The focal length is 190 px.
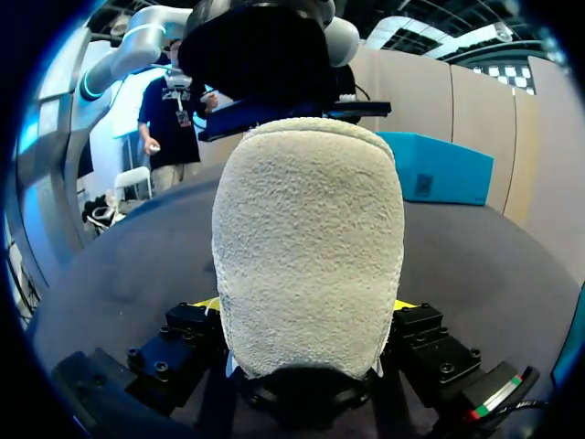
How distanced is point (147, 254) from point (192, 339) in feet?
0.70

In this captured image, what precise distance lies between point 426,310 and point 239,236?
0.09 m

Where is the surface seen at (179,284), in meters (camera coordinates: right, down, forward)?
(-0.122, 0.058, 0.151)

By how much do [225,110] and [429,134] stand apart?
2.02 m

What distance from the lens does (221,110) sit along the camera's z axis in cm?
10.1

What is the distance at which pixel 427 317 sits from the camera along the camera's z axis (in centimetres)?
6.4

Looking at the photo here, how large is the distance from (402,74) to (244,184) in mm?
2086

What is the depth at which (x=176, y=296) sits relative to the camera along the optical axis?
13.7cm

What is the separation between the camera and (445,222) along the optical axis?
27.3 centimetres

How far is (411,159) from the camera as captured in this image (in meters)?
0.33

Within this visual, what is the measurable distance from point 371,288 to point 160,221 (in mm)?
360

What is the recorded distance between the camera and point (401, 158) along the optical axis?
0.37m

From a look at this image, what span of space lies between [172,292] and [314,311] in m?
0.16

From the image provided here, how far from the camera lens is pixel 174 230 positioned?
0.821ft

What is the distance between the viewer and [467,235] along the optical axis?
0.758ft

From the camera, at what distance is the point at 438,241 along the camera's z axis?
0.22 meters

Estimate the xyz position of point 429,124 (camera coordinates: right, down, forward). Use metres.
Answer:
(1.204, -0.975, 1.403)

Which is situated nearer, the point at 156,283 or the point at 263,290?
the point at 263,290

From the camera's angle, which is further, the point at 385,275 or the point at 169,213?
the point at 169,213

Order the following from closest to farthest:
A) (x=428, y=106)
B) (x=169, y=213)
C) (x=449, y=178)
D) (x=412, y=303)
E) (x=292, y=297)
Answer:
(x=292, y=297), (x=412, y=303), (x=169, y=213), (x=449, y=178), (x=428, y=106)

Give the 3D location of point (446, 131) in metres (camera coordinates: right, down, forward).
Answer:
(1.399, -0.930, 1.360)

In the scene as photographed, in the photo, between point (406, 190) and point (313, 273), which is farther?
point (406, 190)

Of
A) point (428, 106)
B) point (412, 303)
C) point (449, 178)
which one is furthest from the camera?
point (428, 106)
